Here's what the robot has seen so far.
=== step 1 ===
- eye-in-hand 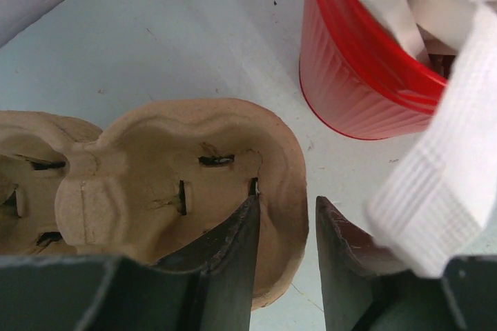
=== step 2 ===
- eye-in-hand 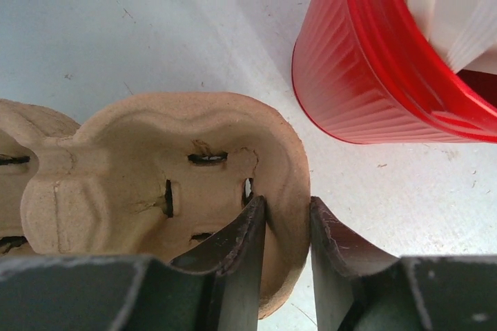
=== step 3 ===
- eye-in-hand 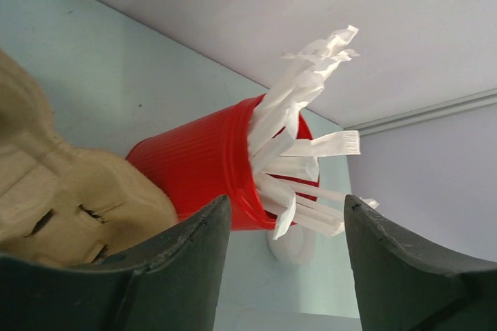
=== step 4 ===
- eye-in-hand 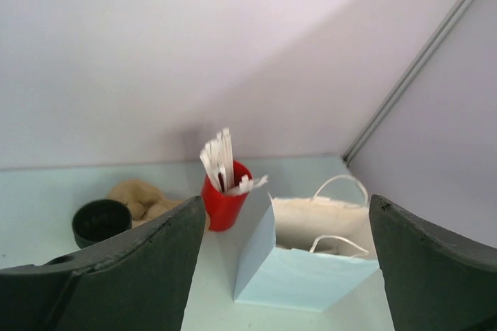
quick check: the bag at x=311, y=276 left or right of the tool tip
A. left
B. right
B. right
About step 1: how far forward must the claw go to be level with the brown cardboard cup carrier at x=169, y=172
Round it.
1 in.
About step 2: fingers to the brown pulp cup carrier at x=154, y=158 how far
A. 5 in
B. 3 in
B. 3 in
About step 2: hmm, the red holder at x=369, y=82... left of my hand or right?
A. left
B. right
B. right
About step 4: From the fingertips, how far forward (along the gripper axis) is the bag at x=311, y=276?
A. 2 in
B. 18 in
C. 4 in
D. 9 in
C. 4 in
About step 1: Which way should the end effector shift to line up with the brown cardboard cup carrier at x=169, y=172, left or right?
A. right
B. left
B. left
